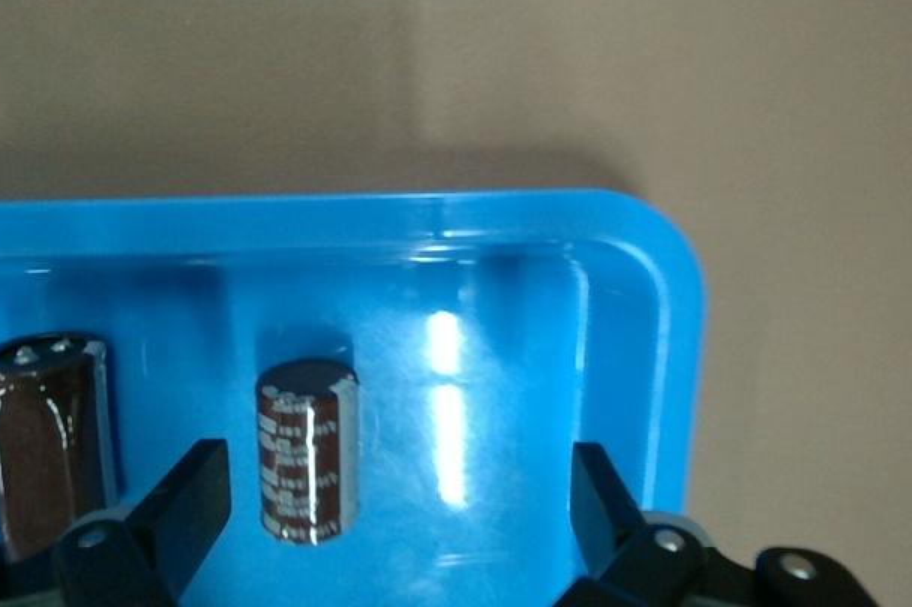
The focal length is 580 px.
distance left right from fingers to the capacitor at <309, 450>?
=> Centering the tool tip on the capacitor at <309, 450> calls for a sideways translation of 0.025 m to the left.
